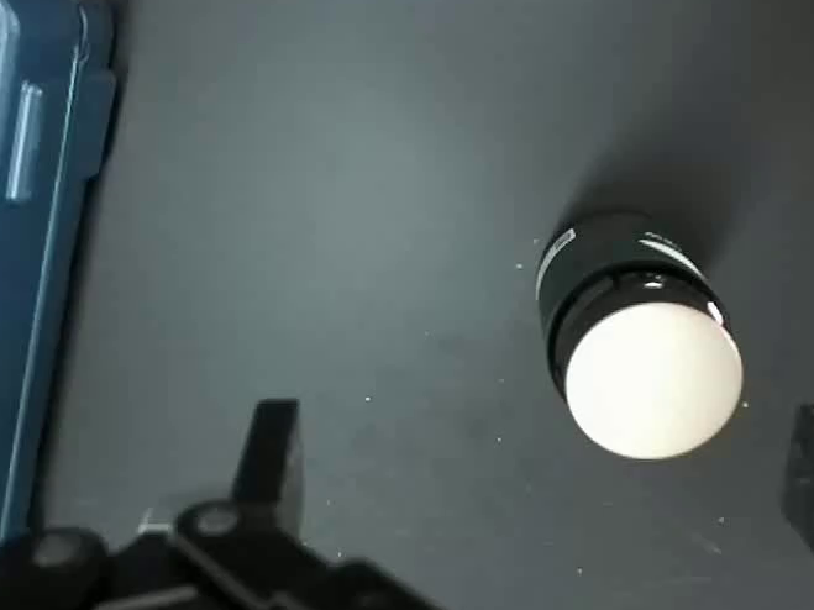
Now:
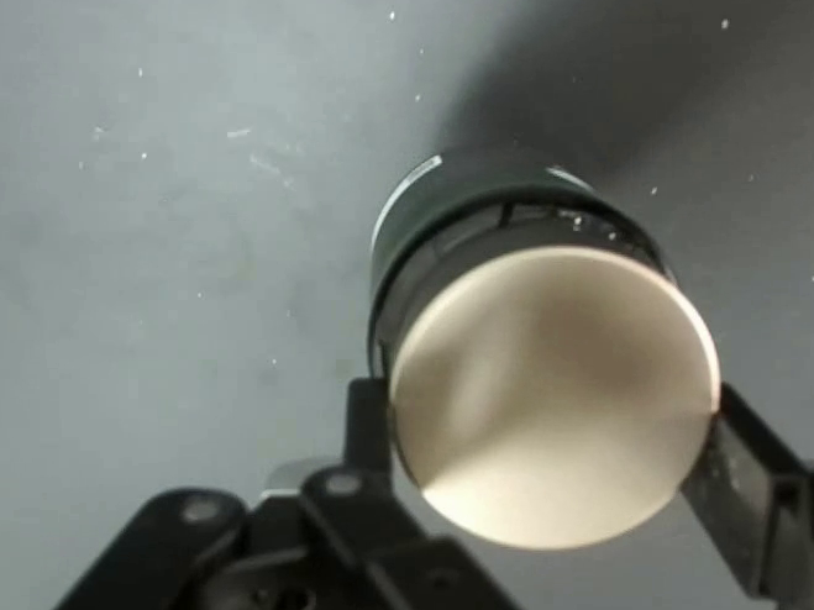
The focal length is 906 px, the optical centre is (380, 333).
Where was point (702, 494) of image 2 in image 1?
on the gripper
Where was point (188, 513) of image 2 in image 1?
on the gripper
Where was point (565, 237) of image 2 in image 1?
moved
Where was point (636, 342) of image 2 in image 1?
moved
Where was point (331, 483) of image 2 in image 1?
on the gripper
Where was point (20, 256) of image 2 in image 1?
out of view
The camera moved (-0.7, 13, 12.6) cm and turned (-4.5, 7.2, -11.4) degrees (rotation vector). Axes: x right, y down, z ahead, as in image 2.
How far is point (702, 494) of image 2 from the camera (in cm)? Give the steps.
Same point in image 1: it moves with the camera, so can't triangulate
Depth ≈ 15.7 cm
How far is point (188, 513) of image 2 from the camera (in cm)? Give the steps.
Same point in image 1: it moves with the camera, so can't triangulate
Depth ≈ 11.3 cm
